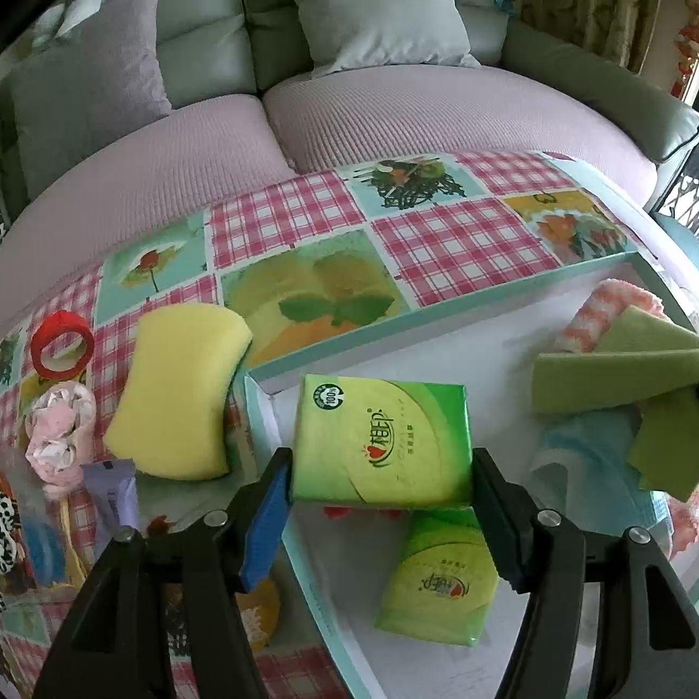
Q: Hey, how wide's the green tissue pack @ [373, 442]?
A: It's about 0.061 m across.
Q: Okay, the green tissue pack @ [373, 442] versus the yellow sponge: which one's closer to the camera?
A: It looks like the green tissue pack is nearer.
